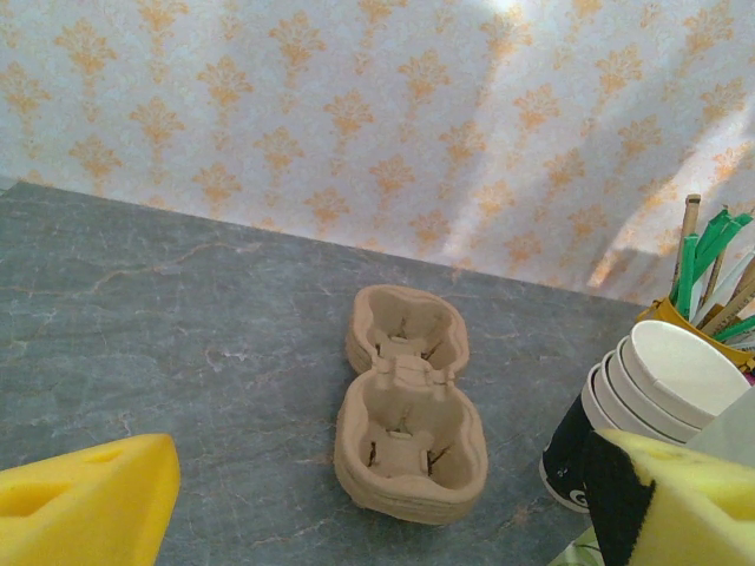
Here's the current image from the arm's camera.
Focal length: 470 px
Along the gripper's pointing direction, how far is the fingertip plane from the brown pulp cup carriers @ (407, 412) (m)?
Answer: 0.219 m.
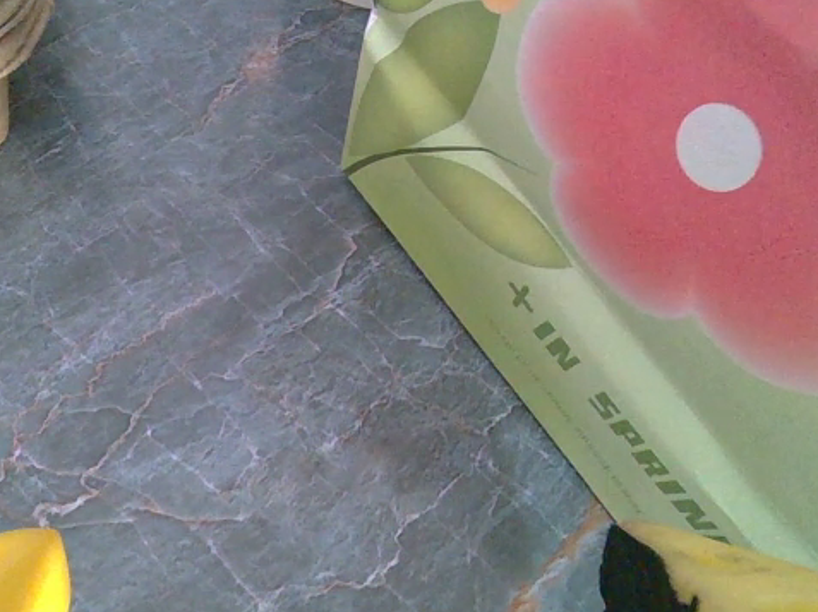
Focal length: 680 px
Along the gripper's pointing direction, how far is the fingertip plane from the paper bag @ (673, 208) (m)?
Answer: 0.030 m.
